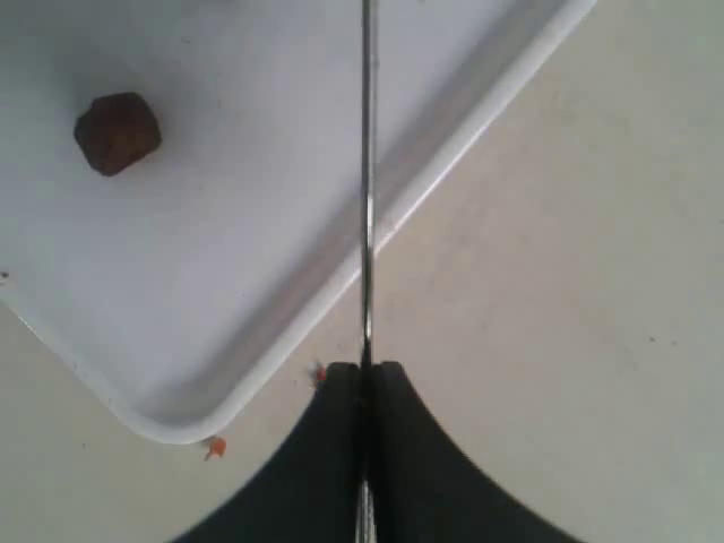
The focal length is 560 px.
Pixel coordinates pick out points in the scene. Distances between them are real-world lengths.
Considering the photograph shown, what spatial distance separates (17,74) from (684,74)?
0.728 ft

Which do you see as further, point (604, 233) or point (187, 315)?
point (187, 315)

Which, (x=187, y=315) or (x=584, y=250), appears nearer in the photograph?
(x=584, y=250)

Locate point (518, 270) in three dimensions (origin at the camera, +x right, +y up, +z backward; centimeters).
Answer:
(5.0, -0.7, -17.5)

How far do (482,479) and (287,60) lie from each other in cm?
14.8

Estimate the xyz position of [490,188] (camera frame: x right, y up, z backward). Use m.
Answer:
(0.041, 0.019, -0.175)

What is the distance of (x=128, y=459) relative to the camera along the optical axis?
21.1cm

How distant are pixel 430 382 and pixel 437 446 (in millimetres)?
103

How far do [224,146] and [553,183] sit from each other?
0.108m

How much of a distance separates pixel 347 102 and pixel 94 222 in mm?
102

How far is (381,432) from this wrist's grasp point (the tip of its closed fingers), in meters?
0.031

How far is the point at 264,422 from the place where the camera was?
198 mm

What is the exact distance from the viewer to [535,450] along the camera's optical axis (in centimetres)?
17.9

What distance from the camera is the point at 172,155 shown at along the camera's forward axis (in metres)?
0.195

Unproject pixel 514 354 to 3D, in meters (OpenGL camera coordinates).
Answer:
(0.049, -0.033, -0.178)

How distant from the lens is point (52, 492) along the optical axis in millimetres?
219

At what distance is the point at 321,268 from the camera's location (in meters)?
0.184

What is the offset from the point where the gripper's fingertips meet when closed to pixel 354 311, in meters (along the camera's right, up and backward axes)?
(-0.003, 0.013, -0.068)

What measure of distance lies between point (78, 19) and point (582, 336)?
7.87 inches

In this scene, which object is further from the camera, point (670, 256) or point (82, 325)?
point (82, 325)

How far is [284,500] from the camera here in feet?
0.226

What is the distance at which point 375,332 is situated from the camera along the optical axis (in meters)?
0.187

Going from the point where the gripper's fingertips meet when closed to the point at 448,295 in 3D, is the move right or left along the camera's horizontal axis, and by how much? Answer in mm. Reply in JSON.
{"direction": "right", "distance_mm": 27}

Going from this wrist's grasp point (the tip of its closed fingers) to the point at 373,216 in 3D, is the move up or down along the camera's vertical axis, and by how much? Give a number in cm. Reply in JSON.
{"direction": "up", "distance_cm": 4.4}

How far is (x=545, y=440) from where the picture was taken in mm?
178
